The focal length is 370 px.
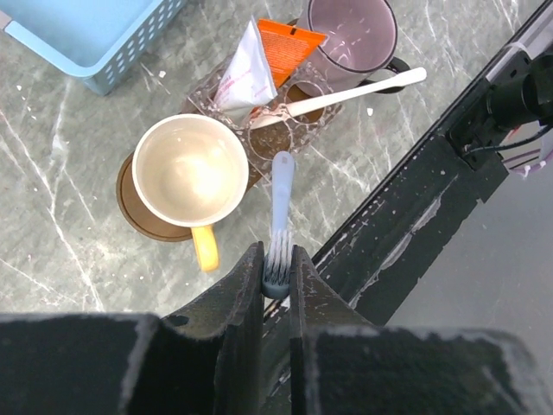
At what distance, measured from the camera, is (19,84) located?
1.168 feet

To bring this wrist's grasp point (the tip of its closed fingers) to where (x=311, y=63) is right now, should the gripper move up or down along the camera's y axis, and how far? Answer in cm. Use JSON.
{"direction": "up", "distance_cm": 14.3}

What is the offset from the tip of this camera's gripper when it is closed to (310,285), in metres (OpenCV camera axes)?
(0.007, 0.002, -0.051)

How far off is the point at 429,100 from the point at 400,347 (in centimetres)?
51.6

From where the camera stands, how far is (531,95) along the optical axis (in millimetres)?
440

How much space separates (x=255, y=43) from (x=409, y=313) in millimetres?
373

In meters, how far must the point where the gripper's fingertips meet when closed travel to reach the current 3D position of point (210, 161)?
0.22

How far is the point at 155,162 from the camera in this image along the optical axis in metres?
0.31

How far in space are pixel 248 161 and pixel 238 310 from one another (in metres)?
0.23

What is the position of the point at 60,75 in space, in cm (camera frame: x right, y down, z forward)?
(-20.6, -12.6, 36.6)

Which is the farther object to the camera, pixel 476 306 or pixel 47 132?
pixel 476 306

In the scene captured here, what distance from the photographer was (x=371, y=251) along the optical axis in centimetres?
45.0

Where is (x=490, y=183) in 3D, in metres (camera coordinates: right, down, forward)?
(0.300, -0.033, 0.504)

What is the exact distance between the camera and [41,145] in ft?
1.18

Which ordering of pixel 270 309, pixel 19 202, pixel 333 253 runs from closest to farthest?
pixel 270 309 < pixel 19 202 < pixel 333 253

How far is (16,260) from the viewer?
34.9 centimetres

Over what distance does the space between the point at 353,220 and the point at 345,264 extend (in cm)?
5.5

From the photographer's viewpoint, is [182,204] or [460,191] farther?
[460,191]

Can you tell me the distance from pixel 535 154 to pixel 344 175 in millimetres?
317

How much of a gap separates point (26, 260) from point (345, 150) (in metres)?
0.35

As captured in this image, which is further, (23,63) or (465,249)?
(465,249)

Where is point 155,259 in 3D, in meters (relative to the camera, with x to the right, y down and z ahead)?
(-0.122, 0.053, 0.382)

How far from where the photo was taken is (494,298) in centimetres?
49.9

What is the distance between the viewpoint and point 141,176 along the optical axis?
0.27 meters

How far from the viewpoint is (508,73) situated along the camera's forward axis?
1.712ft

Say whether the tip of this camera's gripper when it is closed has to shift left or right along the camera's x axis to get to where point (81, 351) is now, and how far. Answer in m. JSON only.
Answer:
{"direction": "left", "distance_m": 0.019}

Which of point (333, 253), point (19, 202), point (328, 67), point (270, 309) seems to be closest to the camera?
point (270, 309)
